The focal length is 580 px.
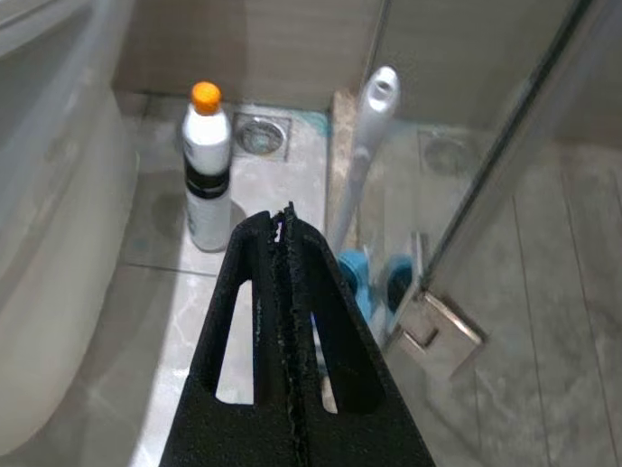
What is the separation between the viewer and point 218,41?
967 millimetres

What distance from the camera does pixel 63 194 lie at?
1.602ft

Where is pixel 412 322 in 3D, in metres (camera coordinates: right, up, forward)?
(0.083, -0.076, 0.515)

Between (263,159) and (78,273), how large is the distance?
0.392 m

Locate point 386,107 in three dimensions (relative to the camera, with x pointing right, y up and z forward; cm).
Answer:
(5.4, 9.5, 45.9)

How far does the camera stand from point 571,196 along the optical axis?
14.16 inches

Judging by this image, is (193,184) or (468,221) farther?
(193,184)

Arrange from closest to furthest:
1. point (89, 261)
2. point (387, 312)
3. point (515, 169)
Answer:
point (515, 169)
point (387, 312)
point (89, 261)

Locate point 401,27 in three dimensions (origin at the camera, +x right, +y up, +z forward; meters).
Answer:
(0.118, 0.281, 0.842)

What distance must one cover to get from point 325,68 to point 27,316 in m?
0.636

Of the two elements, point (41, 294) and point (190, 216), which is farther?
point (190, 216)

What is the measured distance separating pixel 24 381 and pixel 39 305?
0.096 m

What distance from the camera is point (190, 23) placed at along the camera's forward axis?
3.083 ft

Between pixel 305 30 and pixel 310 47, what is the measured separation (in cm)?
3.2

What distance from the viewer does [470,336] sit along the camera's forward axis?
0.468 meters

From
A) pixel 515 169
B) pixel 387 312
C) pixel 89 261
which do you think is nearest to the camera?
pixel 515 169

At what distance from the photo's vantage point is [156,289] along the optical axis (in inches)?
32.75

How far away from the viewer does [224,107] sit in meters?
1.060

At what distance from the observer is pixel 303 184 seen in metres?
0.986

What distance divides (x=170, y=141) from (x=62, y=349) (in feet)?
1.382

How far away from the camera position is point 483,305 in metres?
0.450

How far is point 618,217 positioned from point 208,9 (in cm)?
74.0

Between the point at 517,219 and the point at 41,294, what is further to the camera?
the point at 41,294
